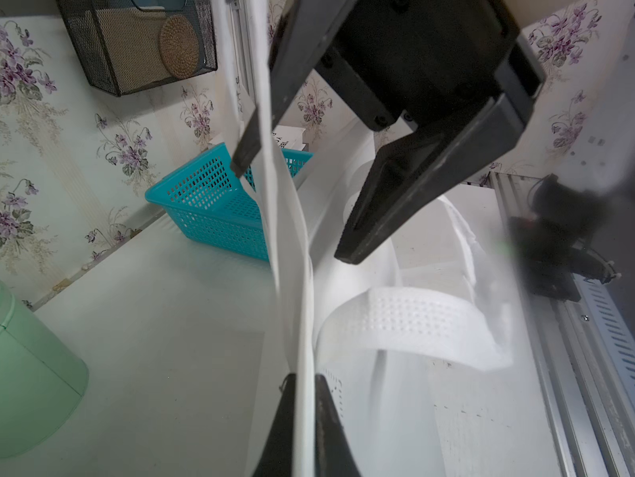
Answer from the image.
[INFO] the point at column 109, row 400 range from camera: 31.4 centimeters.
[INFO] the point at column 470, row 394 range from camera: 33.3 centimeters.
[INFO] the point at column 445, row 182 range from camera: 10.6 centimeters.
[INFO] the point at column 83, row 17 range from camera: 35.8 centimeters.
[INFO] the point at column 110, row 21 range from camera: 37.5 centimeters.
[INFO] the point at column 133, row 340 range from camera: 37.1 centimeters.
